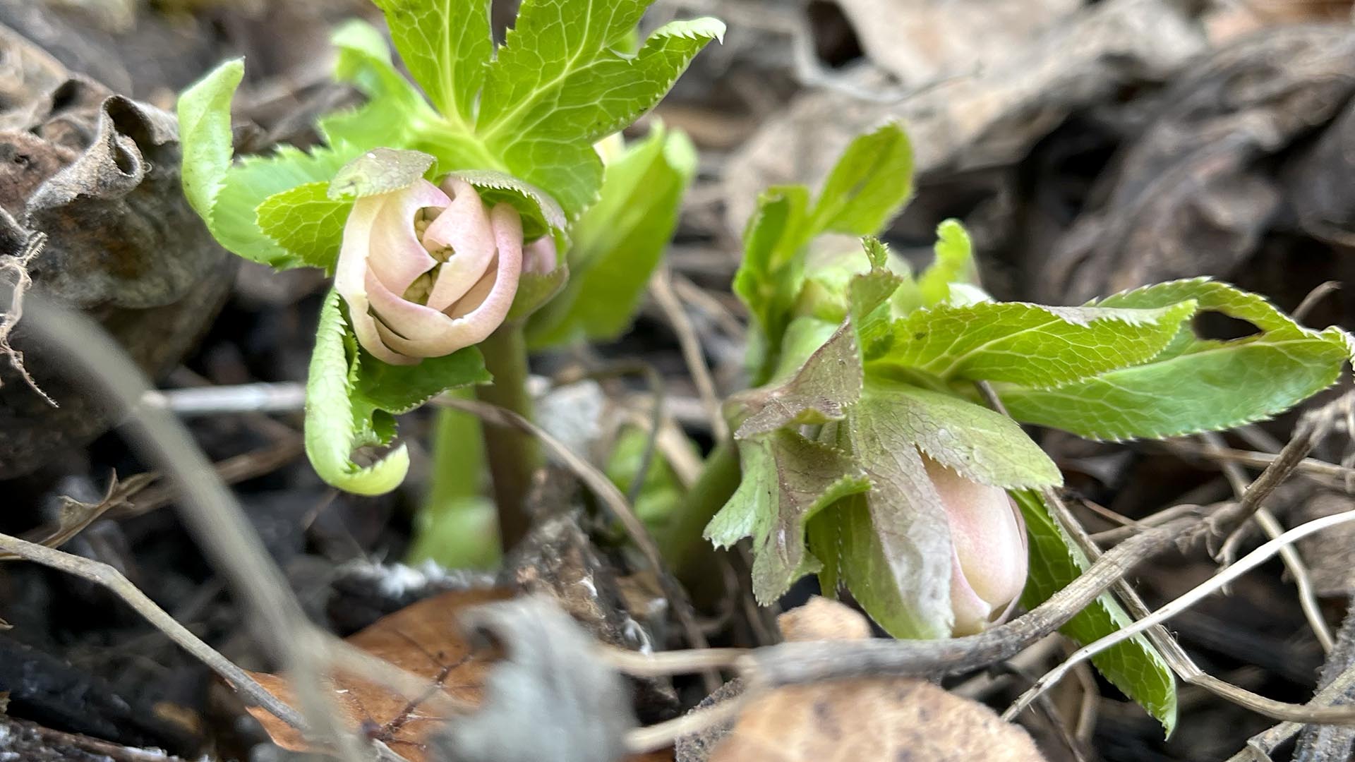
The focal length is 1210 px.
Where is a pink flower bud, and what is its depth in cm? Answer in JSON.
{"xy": [427, 270], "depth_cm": 14.3}
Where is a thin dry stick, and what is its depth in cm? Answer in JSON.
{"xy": [610, 502], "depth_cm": 18.4}
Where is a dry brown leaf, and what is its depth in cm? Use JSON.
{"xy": [411, 652], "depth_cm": 16.7}
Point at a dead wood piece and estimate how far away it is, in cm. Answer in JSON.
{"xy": [580, 579], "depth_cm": 16.6}
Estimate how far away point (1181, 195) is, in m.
0.221
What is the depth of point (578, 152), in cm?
15.9
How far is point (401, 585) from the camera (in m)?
0.185
